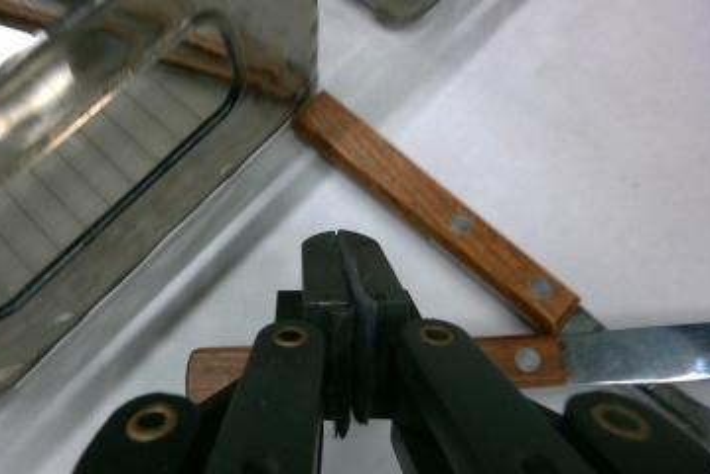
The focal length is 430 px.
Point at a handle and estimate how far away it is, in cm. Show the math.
Pixel: (328, 127)
Edge pixels: (304, 106), (567, 320)
Size in the image = √((567 - 304)² + (320 - 106)²) = 339 px
Real size ≈ 9.8 cm
Depth = focal length × real size / size in the image = 430 × 9.8 / 339 = 12.4 cm
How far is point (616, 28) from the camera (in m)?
0.15
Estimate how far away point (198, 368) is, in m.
0.12
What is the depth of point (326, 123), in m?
0.14
